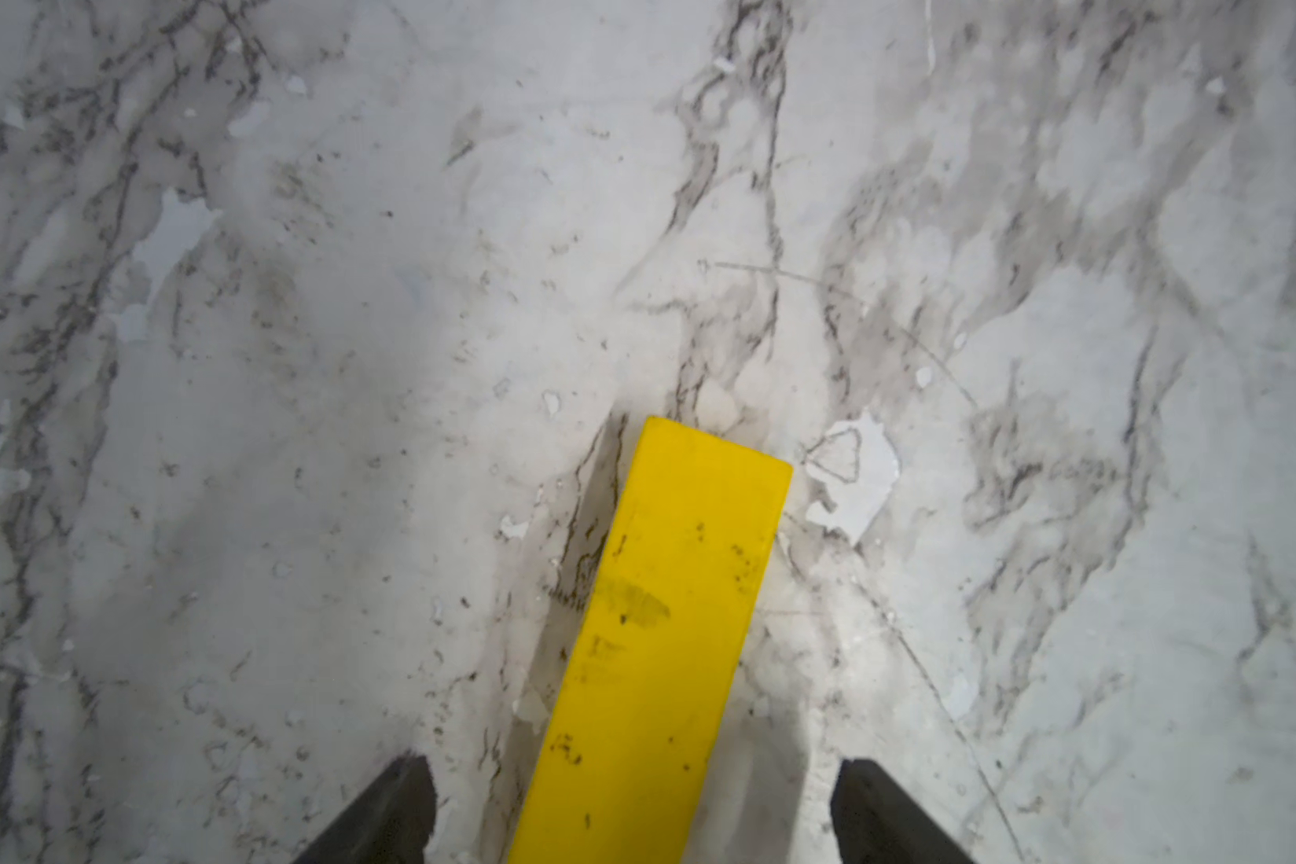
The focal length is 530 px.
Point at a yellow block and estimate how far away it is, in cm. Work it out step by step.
Position in the image: (602, 830)
Edges: (566, 671), (720, 718)
Span in the image = sqrt((720 - 566)**2 + (718 - 671)**2) = 161 px
Physical span ~ 2.9 cm
Distance = focal length * physical span / span in the image = 530 * 2.9 / 161 = 9.5 cm
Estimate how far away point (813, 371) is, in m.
0.12
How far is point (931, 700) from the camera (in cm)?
11.3
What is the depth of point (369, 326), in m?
0.11
